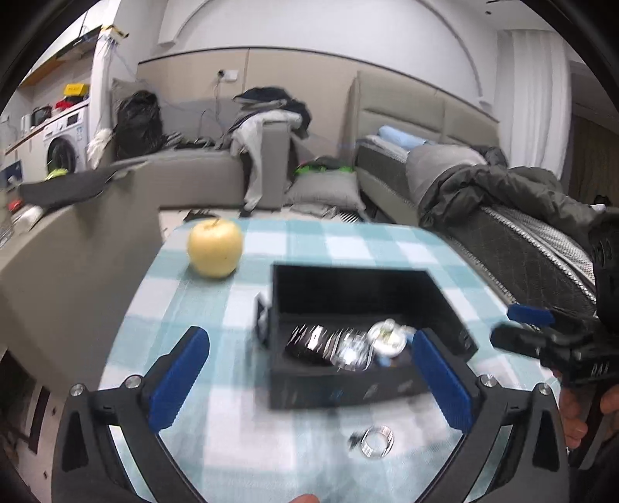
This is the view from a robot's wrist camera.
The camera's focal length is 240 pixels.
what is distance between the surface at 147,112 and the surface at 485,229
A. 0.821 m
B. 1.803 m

B.

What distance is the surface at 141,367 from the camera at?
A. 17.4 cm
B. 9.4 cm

A.

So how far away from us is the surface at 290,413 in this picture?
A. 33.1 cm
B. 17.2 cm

B.

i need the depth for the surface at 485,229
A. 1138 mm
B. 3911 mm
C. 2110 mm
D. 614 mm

D.

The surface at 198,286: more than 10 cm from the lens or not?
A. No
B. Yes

B.

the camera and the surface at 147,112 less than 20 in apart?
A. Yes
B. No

B.

